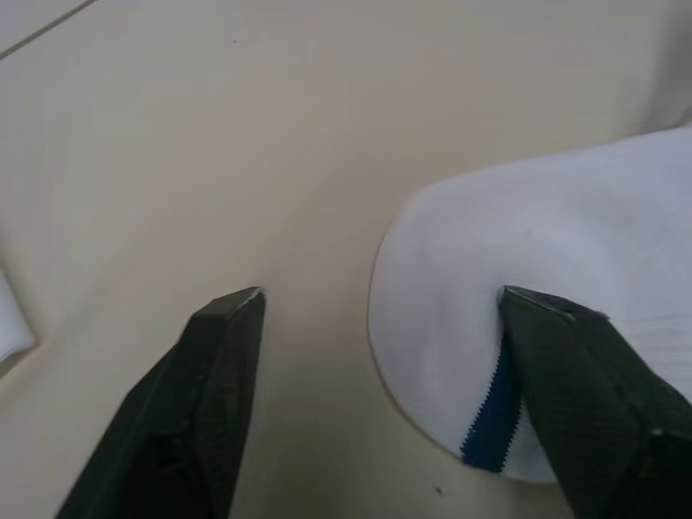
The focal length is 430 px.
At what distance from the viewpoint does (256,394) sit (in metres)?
0.10

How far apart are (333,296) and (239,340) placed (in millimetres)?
40

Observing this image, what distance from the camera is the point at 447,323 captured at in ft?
0.34

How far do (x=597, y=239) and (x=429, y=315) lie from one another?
4.8cm

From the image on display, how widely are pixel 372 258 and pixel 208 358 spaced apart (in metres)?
0.06

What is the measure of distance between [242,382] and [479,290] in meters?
0.06

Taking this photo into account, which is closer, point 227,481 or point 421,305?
point 227,481

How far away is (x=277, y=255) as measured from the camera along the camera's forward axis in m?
0.12

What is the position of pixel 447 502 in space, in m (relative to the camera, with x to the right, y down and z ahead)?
(0.021, 0.051, 0.088)

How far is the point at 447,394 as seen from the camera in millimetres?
98

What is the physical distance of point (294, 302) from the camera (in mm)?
113

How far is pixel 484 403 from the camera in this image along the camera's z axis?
0.309 ft

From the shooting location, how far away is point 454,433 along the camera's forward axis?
0.09 m

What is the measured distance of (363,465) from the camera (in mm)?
92

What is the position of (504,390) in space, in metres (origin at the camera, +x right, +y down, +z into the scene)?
(0.035, 0.029, 0.094)

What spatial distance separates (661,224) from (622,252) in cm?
1.4

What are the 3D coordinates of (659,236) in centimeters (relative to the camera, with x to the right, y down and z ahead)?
(8.1, -0.5, 10.9)

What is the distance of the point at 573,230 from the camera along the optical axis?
111 millimetres

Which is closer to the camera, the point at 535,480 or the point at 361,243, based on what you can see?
the point at 535,480

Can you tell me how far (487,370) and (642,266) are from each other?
1.95 inches
